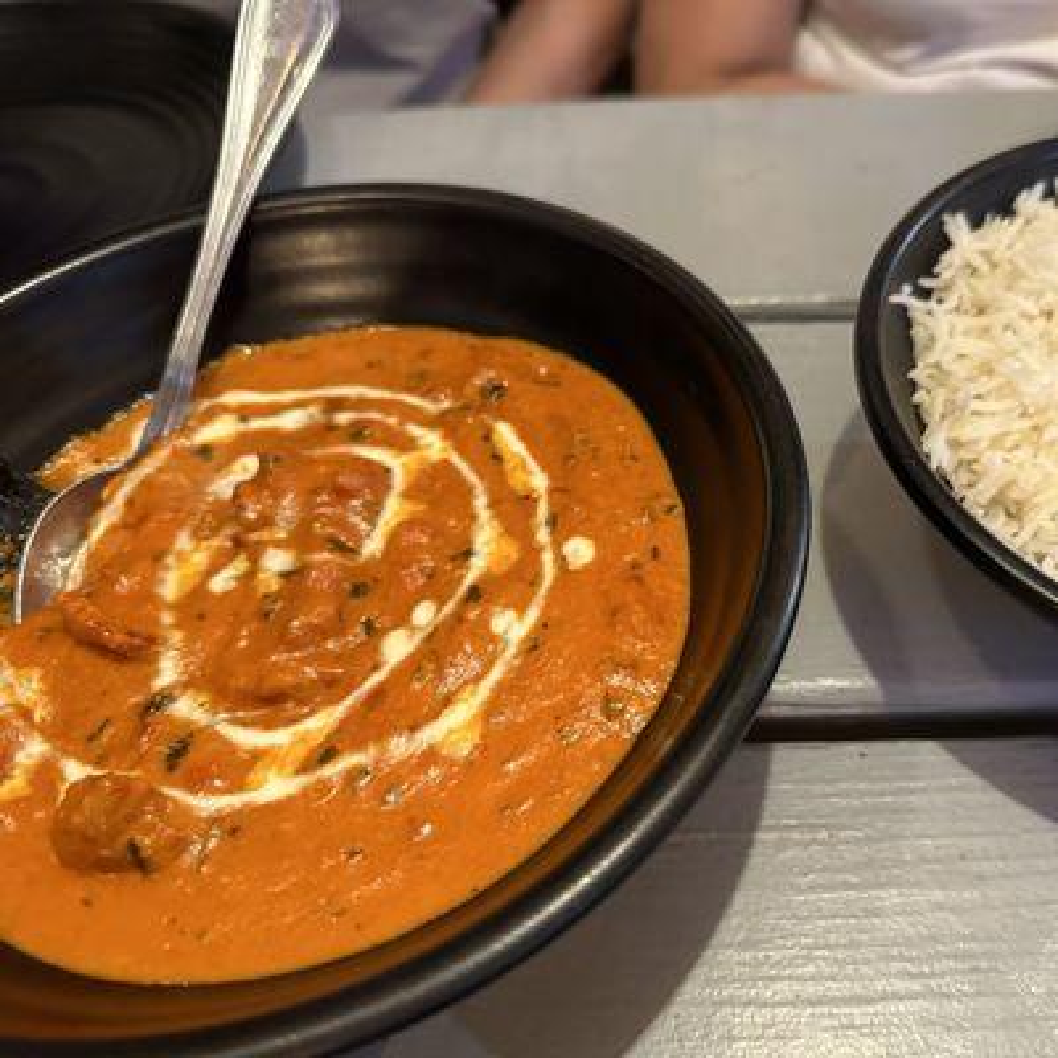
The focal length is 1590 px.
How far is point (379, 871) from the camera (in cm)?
30.4
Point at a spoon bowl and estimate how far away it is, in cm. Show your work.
Pixel: (56, 543)
Edge pixels: (17, 620), (99, 472)
Size in the image = sqrt((99 - 17)^2 + (620 - 472)^2) = 169 px
Physical size: about 3.9 cm
Depth = focal length * physical size / size in the image = 1590 * 3.9 / 169 = 36.7 cm
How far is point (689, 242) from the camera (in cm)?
49.8
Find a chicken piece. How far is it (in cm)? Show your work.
Pixel: (120, 826)
Edge pixels: (54, 823), (197, 829)
Size in the image = sqrt((197 - 54)^2 + (829 - 823)^2) = 143 px
Physical size: about 2.8 cm
Depth = focal length * physical size / size in the image = 1590 * 2.8 / 143 = 31.1 cm
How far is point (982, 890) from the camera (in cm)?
33.3
